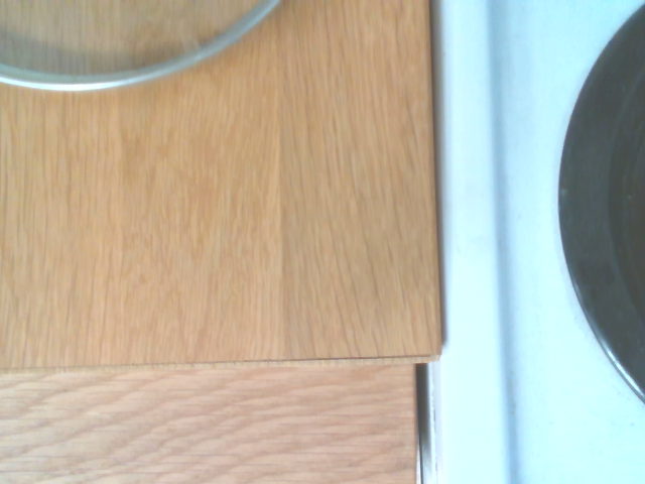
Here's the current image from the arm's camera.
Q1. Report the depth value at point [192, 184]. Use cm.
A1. Close to 21.4 centimetres.

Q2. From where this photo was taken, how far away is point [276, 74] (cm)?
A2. 21.5 centimetres from the camera.

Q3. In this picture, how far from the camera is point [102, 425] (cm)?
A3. I'd say 21.6 centimetres.

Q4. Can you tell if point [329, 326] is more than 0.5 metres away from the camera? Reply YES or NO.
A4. NO

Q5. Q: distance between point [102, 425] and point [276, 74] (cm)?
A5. Roughly 13.7 centimetres in a straight line.

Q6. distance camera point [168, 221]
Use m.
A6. Approximately 0.213 metres.

